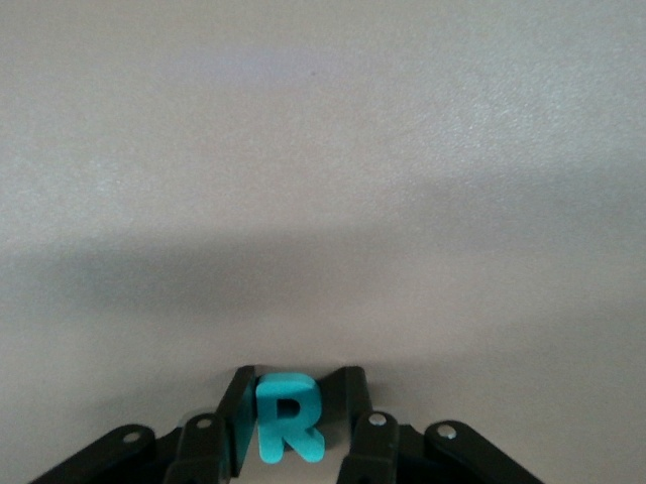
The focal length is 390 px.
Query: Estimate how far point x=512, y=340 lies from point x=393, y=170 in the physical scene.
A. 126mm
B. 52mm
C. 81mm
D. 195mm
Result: C
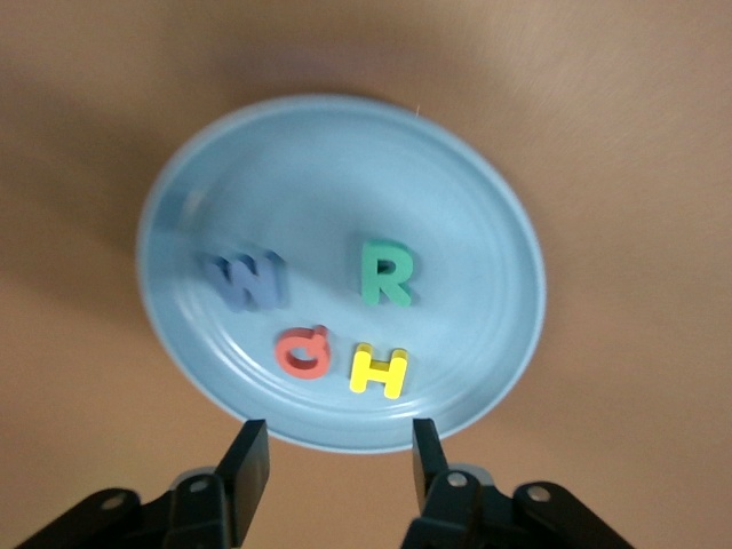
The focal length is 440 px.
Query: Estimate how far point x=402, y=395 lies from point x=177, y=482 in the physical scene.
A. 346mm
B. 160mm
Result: B
